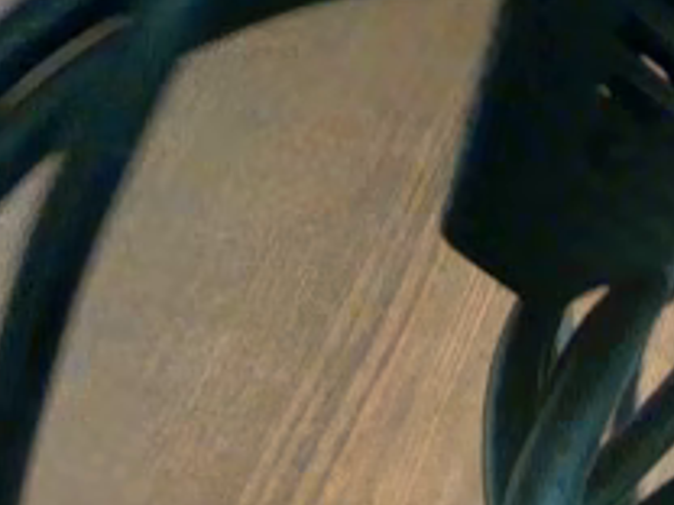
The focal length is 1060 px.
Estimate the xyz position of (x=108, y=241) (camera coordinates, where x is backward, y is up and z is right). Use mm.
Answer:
(-469, 4, -92)

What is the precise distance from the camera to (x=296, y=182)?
44.8 centimetres

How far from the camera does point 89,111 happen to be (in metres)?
0.090

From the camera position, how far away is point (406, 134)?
44.2cm

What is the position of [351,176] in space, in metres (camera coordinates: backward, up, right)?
(-0.439, 0.031, 0.008)

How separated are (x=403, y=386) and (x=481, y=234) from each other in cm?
27.6

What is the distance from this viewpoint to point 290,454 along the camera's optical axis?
0.373 m

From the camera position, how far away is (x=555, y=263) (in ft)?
0.323

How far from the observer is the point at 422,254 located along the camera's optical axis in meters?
0.403

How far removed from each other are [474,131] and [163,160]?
0.402 m

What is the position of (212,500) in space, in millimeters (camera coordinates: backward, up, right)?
(-374, -85, -41)

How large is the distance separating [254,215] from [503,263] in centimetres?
35.0

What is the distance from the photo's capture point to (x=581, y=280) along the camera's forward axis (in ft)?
0.323

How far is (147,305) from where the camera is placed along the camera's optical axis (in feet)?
1.439

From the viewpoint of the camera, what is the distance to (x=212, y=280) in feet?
1.425
